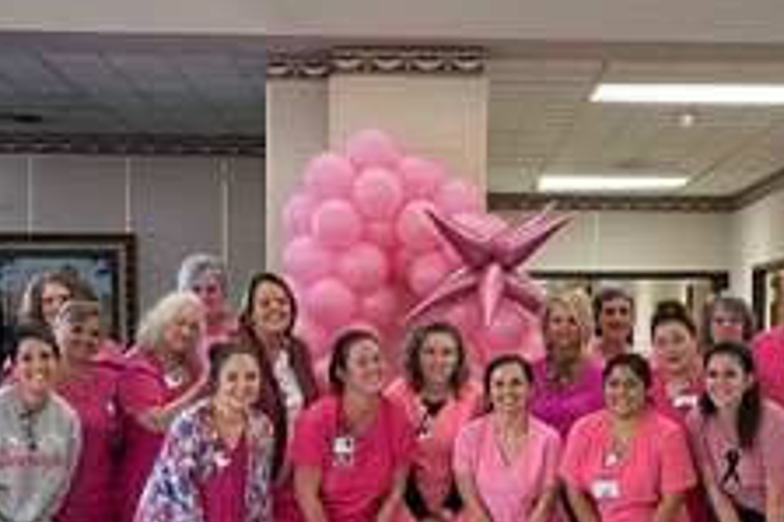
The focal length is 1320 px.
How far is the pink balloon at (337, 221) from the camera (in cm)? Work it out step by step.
Edges: (310, 223), (364, 223)
Real size ~ 21.8 cm
Size in the image = 364 - 310 = 54 px
Depth = focal length * real size / size in the image = 1320 * 21.8 / 54 = 532.9 cm
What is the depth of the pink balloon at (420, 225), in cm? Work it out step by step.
Edges: (417, 200), (417, 251)
Real size ~ 20.7 cm
Size in the image = 251 - 200 = 51 px
Depth = focal length * real size / size in the image = 1320 * 20.7 / 51 = 535.8 cm
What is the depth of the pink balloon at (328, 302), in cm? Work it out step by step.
Edges: (305, 301), (357, 301)
Real size ~ 20.7 cm
Size in the image = 357 - 305 = 52 px
Depth = focal length * real size / size in the image = 1320 * 20.7 / 52 = 525.5 cm
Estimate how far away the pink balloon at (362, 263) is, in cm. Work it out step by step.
Edges: (335, 266), (389, 266)
Real size ~ 22.0 cm
Size in the image = 389 - 335 = 54 px
Depth = focal length * real size / size in the image = 1320 * 22.0 / 54 = 537.8 cm
